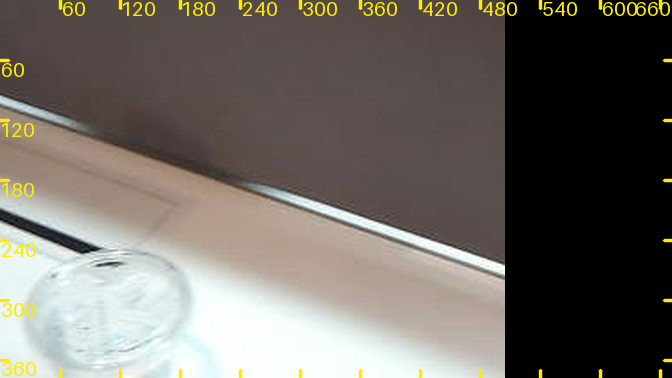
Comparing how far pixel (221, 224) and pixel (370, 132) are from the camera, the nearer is pixel (370, 132).
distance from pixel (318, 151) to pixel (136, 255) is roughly 21 cm
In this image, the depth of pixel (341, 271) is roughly 65 cm.
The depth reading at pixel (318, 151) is 65 cm.
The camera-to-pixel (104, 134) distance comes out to 81 cm.
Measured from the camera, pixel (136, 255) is 50 cm away.
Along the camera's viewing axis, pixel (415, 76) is 55 cm out.
